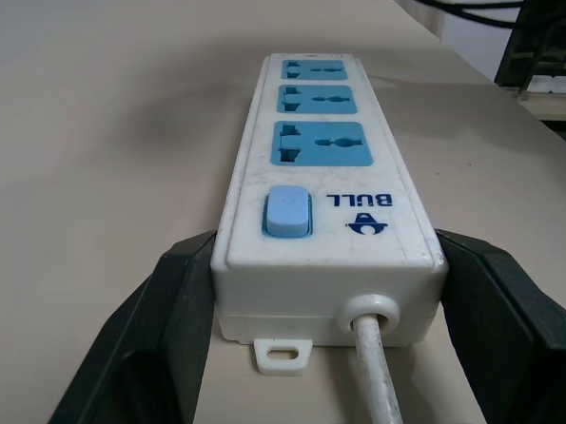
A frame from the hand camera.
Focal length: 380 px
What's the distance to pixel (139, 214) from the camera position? I'd say 152 mm.
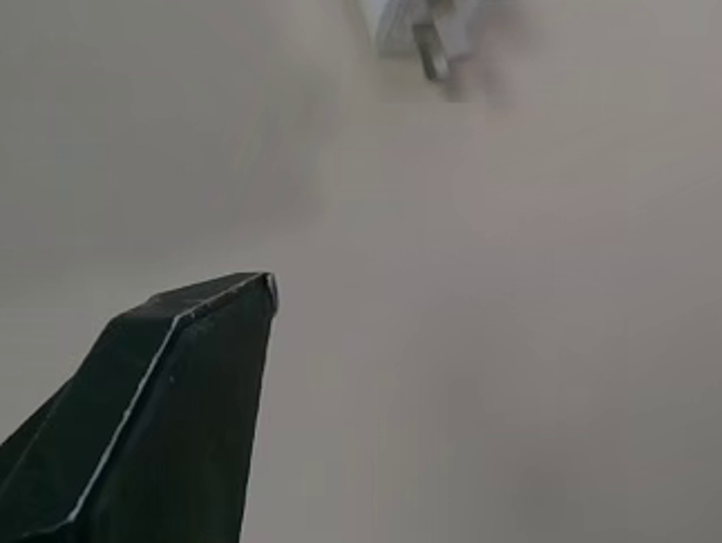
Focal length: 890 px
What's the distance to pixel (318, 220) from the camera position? I'd say 208 mm.
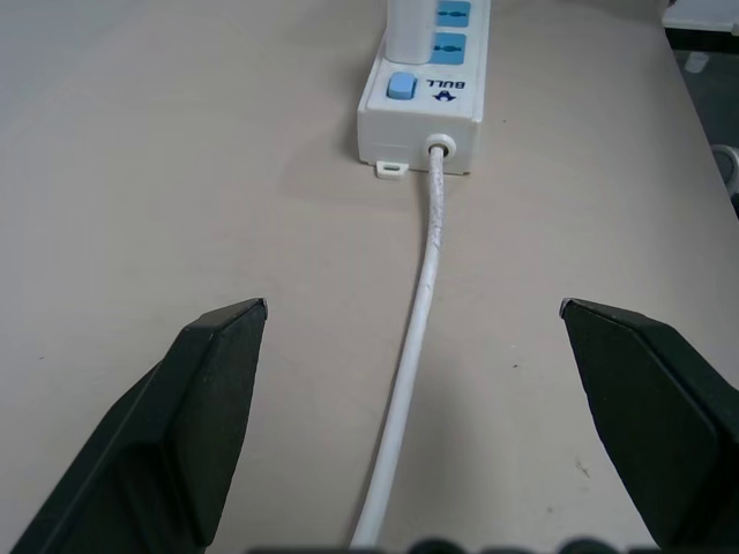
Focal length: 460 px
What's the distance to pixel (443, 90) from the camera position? I'd say 208 mm.
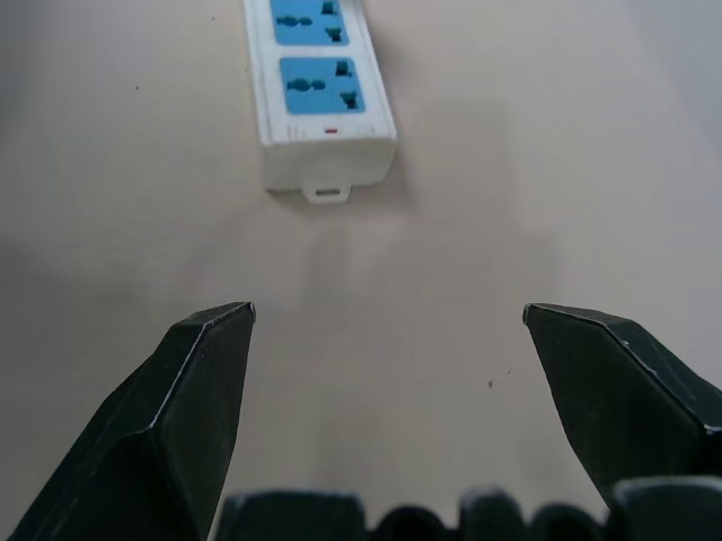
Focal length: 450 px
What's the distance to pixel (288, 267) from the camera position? I'd say 198 mm.
